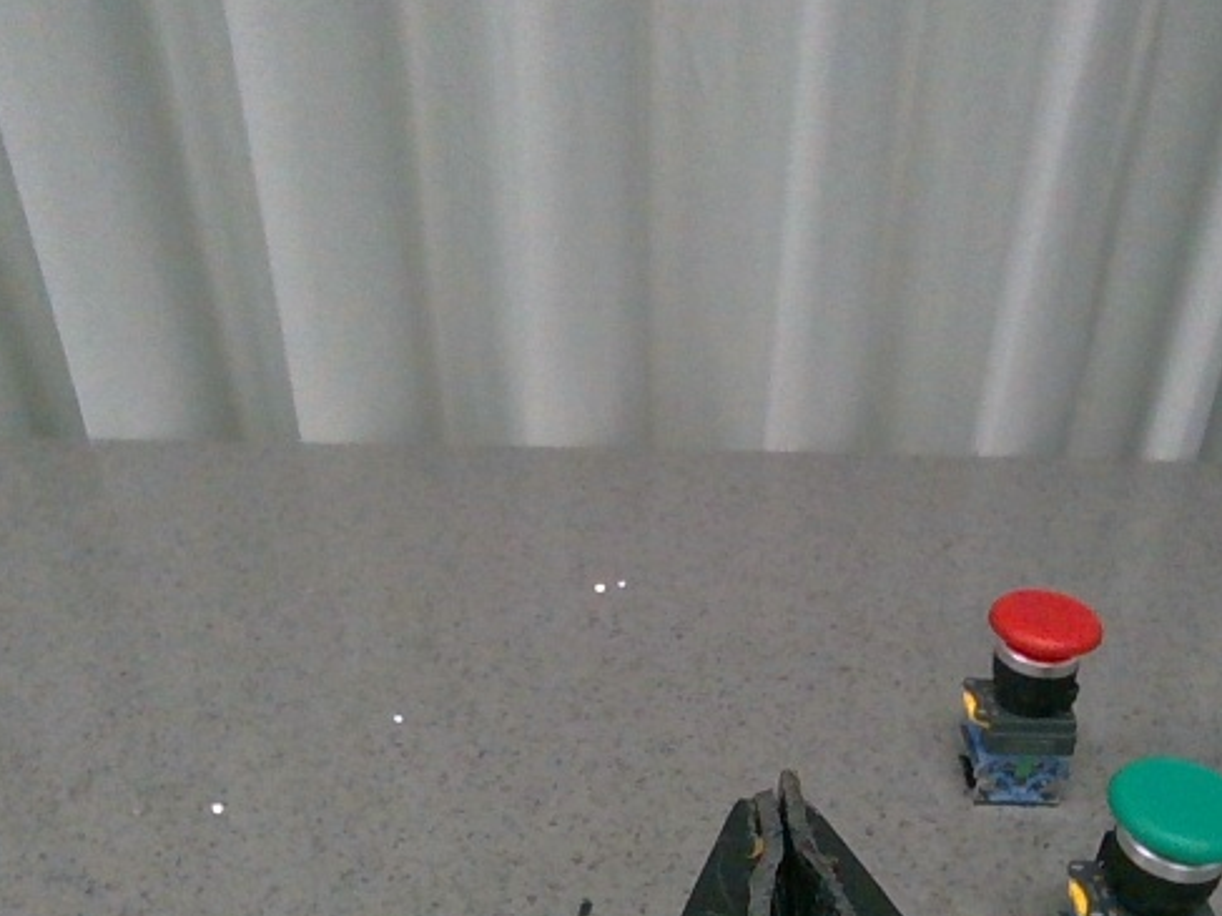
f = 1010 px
Question: The red-capped button near (1042,623) width?
Answer: 0.036 m

Question: Can you see whether the green-capped button near (1180,806) or the red-capped button near (1042,623) is farther from the camera?
Answer: the red-capped button

